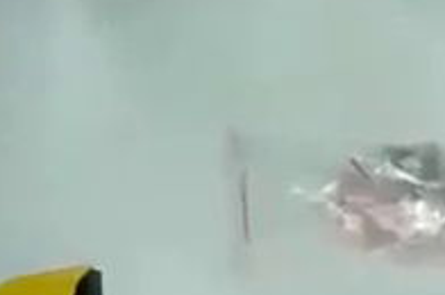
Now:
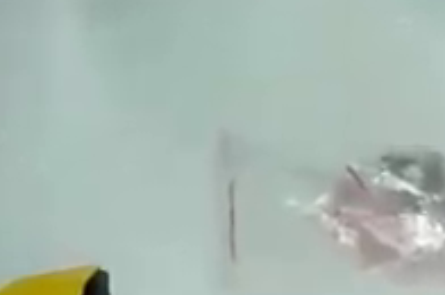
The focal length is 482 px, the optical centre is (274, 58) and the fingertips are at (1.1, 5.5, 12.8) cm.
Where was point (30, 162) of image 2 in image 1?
[44, 159]
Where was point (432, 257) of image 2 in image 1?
[430, 241]
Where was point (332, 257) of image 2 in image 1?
[337, 243]
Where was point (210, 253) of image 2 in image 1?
[223, 239]
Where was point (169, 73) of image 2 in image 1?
[176, 74]
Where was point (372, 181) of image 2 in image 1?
[374, 171]
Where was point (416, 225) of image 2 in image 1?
[415, 211]
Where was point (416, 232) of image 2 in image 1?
[415, 217]
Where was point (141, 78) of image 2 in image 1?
[149, 79]
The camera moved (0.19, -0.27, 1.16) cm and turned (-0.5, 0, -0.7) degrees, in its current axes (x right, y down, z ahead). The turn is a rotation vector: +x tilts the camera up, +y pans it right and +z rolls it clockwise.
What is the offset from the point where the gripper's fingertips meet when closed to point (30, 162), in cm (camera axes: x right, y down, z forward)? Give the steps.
In image 1: (44, 159)
Lens distortion: too large to triangulate
Estimated depth: about 20.3 cm
Right of the camera: about -11.5 cm
Down from the camera: about 4.9 cm
Offset = (right, down, depth) - fingertips = (-11.5, 4.9, 20.3) - (1.1, 5.5, 12.8) = (-12.6, -0.6, 7.5) cm
Is that point where the fingertips would close? no
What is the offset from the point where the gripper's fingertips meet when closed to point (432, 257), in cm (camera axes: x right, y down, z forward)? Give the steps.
In image 1: (430, 241)
Lens distortion: too large to triangulate
Estimated depth: about 18.8 cm
Right of the camera: about 6.8 cm
Down from the camera: about 8.6 cm
Offset = (right, down, depth) - fingertips = (6.8, 8.6, 18.8) - (1.1, 5.5, 12.8) = (5.7, 3.1, 6.0) cm
Is that point where the fingertips would close? no
